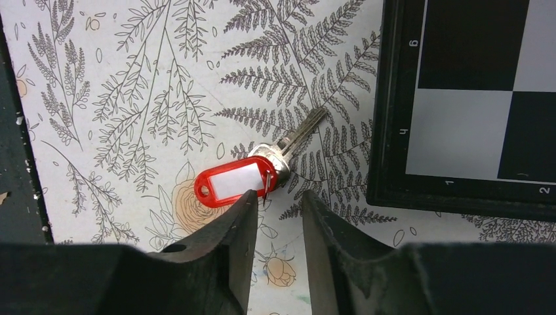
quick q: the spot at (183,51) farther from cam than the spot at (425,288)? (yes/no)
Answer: Yes.
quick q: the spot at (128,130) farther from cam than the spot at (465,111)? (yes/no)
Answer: Yes.
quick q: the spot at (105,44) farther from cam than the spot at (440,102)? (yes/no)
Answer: Yes.
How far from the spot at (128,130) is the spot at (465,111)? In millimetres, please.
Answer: About 172mm.
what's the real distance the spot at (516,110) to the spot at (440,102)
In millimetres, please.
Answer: About 29mm.
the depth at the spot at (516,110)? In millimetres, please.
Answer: About 111mm.
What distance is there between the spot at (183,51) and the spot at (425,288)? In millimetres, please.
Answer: About 157mm.
